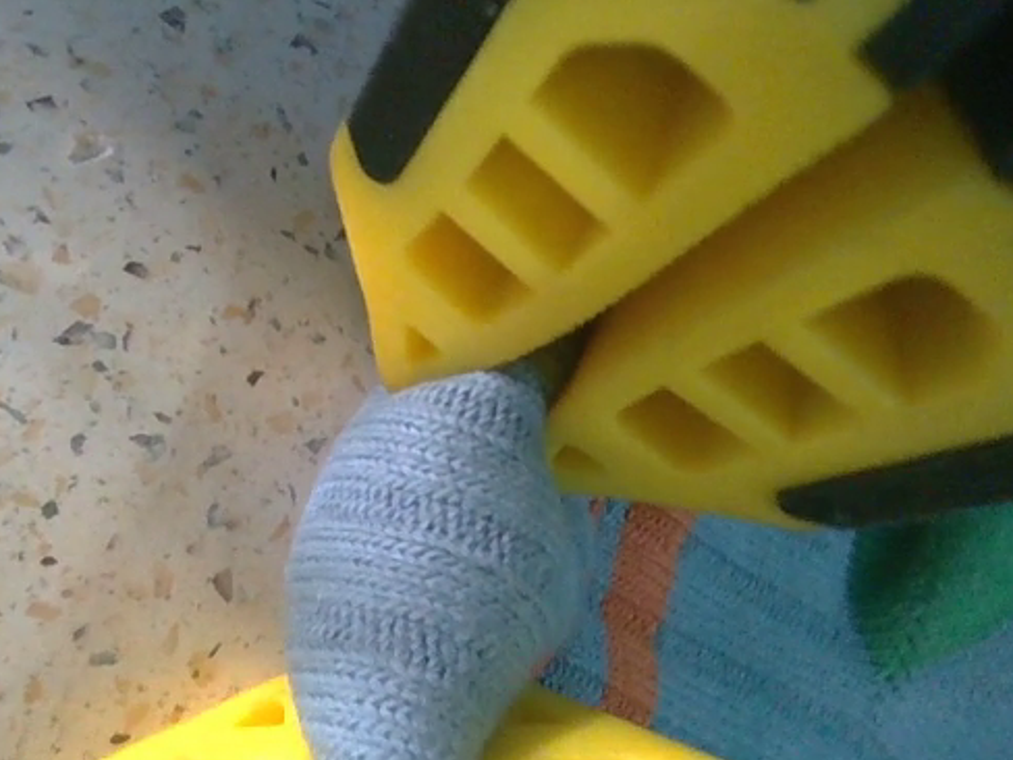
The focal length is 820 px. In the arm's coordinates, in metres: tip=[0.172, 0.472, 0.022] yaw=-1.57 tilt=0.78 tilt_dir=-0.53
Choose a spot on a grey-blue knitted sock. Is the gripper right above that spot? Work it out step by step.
Grey-blue knitted sock: at (441, 553)
Going straight down, the gripper lands at: (369, 707)
Gap right in the picture ≈ -0.008 m, ignoring height (the point only appears right of the landing spot because of the viewpoint)
Gap up in the picture ≈ 0.018 m
Picture right, in the arm's axes = (cos(yaw), sin(yaw)) = (cos(-1.57), sin(-1.57)) = (0.001, -1.000)
Picture up, in the arm's axes = (-sin(yaw), cos(yaw)) = (1.000, 0.001)
Move = gap right × picture right + gap up × picture up = -0.008 × (0.001, -1.000) + 0.018 × (1.000, 0.001) = (0.018, 0.008) m
Target = tip + move = (0.172, 0.472) + (0.018, 0.008) = (0.190, 0.480) m
Distance to move = √(0.018² + 0.008²) = 0.01970 m
Lined up (within 0.02 m)? 0.01970 < 0.02, so yes
